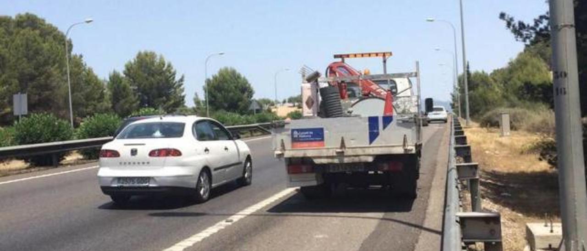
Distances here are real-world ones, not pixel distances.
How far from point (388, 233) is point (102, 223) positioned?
4077mm

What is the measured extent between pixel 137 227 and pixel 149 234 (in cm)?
61

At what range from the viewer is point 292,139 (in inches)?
386

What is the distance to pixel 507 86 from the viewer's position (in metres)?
57.9

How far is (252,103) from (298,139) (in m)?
44.6

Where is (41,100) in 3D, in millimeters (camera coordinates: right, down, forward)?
(-24968, -2472, 62031)

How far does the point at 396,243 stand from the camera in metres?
7.34

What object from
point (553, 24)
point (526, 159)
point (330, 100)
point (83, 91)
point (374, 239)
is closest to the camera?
point (553, 24)

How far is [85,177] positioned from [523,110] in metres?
35.7

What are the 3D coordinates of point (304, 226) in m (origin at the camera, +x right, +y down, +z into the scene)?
(0.15, 1.37, 8.55)

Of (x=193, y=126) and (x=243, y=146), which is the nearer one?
(x=193, y=126)

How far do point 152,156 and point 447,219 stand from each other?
20.8ft

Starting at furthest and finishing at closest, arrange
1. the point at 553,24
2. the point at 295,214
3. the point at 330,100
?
the point at 330,100
the point at 295,214
the point at 553,24

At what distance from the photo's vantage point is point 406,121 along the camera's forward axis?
9375mm

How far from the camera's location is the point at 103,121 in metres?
25.4

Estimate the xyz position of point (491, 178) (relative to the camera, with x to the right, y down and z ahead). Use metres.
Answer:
(5.33, 1.43, 16.91)

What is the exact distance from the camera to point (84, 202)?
36.8ft

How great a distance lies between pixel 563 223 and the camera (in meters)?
6.01

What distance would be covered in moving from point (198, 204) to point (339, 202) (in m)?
2.40

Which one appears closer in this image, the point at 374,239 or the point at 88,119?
the point at 374,239

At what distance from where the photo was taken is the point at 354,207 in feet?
32.6

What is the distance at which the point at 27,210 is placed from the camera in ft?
33.6

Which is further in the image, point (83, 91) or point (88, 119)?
point (83, 91)
